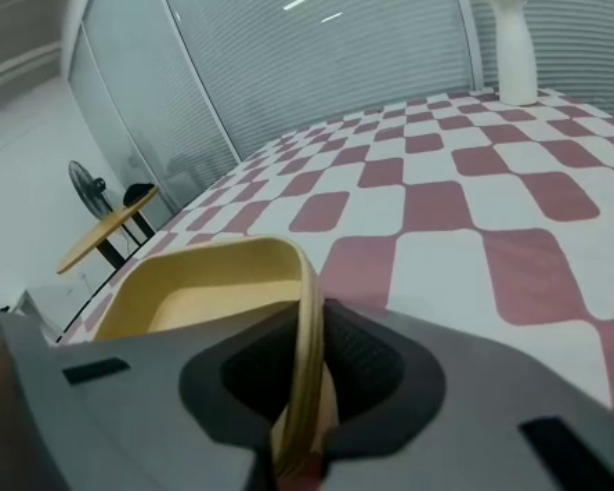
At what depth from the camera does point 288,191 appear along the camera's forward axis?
1.143ft

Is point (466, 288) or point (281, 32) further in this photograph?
point (281, 32)

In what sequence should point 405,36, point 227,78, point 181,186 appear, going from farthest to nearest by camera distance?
point 181,186 > point 227,78 > point 405,36

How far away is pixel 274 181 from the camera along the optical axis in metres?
0.41

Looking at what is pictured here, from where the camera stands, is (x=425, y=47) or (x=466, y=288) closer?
(x=466, y=288)

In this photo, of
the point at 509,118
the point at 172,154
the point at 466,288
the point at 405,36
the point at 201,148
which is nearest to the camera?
the point at 466,288

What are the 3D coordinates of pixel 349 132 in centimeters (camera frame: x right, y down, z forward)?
(11.0, -29.4, 48.2)

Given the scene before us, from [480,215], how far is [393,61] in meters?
0.63

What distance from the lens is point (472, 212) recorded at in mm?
161

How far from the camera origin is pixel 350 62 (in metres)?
0.51

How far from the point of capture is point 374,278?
165mm

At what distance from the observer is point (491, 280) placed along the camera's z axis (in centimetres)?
11.8

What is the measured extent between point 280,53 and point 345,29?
25.6cm

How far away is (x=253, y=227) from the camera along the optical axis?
0.989 feet

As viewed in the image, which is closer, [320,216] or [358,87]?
[320,216]

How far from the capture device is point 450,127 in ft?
0.96

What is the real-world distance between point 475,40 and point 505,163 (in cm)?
52.6

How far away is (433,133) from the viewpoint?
301 mm

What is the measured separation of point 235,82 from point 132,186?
4.197ft

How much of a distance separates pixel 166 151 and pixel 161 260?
148.1 centimetres

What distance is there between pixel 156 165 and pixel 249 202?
1.55 m

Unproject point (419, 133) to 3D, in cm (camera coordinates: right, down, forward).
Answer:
(21.5, -20.5, 32.2)

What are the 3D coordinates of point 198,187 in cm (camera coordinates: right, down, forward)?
(-76.6, -37.9, 133.7)
